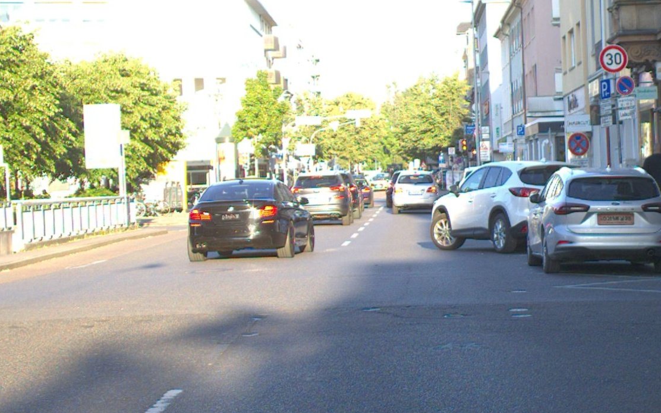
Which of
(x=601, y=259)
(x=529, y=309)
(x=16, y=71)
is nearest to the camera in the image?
(x=529, y=309)

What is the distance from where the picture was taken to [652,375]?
14.3 m

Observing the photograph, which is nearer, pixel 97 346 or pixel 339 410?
pixel 339 410

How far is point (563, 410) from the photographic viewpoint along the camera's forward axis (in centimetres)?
1263

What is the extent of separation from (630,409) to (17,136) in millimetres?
63397

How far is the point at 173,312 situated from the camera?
22.2 metres

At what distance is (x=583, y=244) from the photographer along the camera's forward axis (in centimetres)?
2723

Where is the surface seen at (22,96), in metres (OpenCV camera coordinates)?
(-11.05, -3.92, 73.71)

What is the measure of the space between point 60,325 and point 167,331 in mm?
2043

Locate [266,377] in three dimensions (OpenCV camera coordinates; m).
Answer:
(-0.46, 1.22, 14.77)

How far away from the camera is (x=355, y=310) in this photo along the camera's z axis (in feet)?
71.0

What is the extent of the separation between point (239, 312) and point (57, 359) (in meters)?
5.03

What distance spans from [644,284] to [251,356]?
9.84 meters

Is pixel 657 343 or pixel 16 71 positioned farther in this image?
pixel 16 71

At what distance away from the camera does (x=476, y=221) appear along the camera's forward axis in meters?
38.3

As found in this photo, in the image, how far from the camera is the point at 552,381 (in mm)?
14306

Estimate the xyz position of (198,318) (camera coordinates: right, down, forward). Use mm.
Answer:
(-1355, 1147, 20994)

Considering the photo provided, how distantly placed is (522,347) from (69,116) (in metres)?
63.1

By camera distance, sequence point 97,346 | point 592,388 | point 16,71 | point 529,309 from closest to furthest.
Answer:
point 592,388
point 97,346
point 529,309
point 16,71

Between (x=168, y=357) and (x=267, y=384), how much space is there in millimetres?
2472

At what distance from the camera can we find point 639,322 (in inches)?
750

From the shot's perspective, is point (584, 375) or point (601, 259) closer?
point (584, 375)

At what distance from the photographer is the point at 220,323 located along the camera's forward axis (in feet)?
66.1
